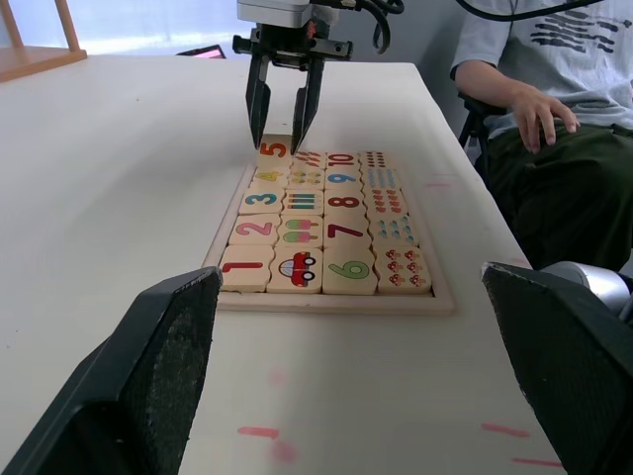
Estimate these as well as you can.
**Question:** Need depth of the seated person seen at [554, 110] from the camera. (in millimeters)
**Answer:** around 761 millimeters

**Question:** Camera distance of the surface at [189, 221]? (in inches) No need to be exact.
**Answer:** around 10 inches

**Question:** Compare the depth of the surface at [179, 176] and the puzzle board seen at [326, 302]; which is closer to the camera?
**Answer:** the puzzle board seen at [326, 302]

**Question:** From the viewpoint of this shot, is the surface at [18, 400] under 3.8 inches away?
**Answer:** no

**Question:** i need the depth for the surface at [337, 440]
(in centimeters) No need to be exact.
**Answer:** around 14 centimeters

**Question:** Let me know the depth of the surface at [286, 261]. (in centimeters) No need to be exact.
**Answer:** around 22 centimeters

